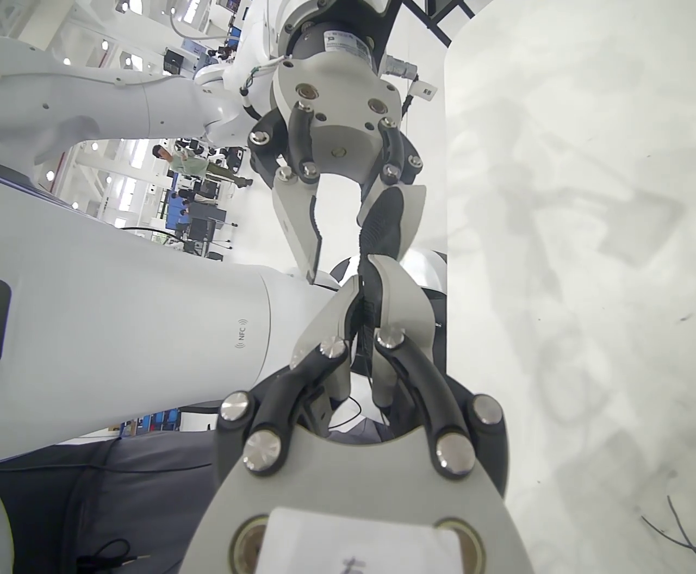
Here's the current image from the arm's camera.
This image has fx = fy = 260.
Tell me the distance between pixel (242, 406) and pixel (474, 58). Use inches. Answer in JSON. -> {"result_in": 18.0}
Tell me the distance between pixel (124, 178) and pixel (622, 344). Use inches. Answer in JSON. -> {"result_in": 227.1}
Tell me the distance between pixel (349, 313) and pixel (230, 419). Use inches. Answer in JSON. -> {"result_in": 2.2}
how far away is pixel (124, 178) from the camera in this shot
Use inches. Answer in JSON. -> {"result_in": 157.7}
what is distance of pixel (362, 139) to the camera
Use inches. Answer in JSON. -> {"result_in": 5.4}
